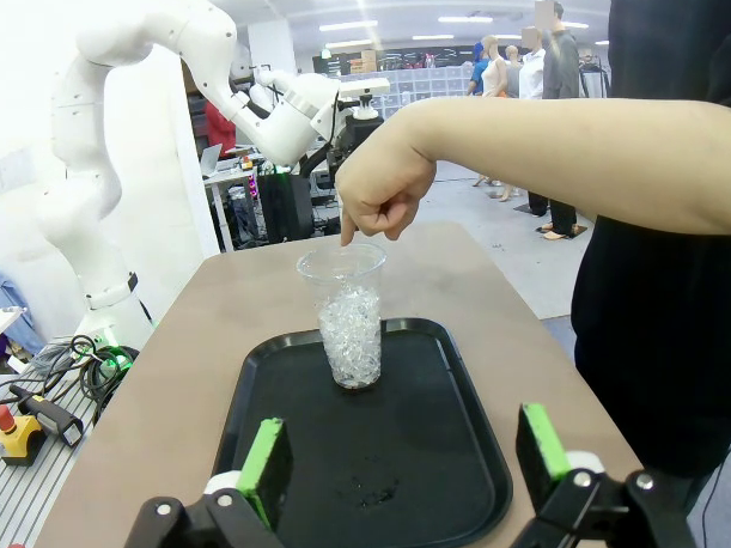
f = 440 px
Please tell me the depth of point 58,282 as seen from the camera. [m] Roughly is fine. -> Approx. 1.91 meters.
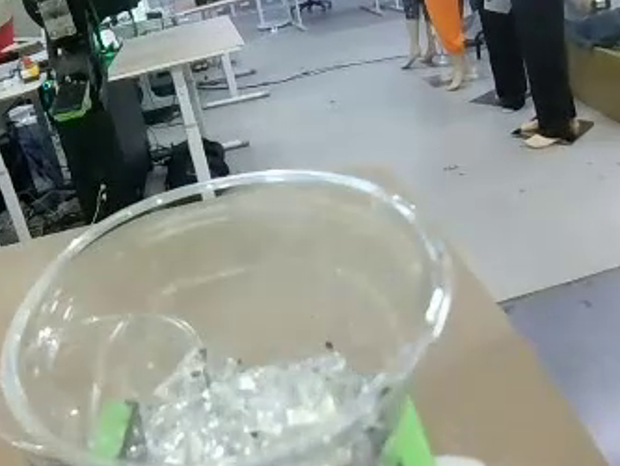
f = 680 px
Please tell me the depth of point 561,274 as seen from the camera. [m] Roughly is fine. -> Approx. 2.24 meters.
